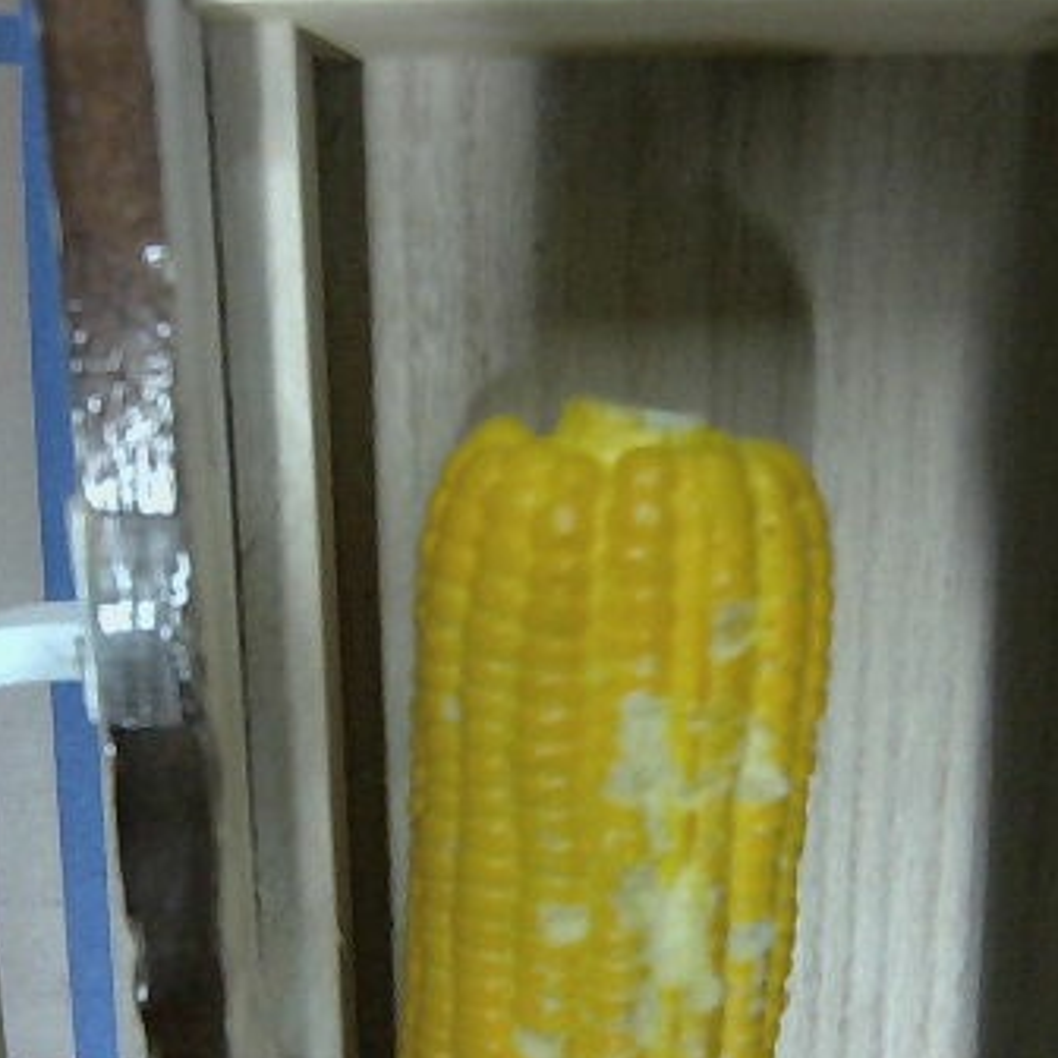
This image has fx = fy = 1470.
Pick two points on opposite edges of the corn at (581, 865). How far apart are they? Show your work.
Actual span: about 4.3 cm
Endpoints: (410, 859), (794, 874)
Span in pixels = sqrt((794 - 410)^2 + (874 - 859)^2) = 384 px
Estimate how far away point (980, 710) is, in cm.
20.0
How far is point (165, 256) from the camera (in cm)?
12.5
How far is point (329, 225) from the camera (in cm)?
17.5
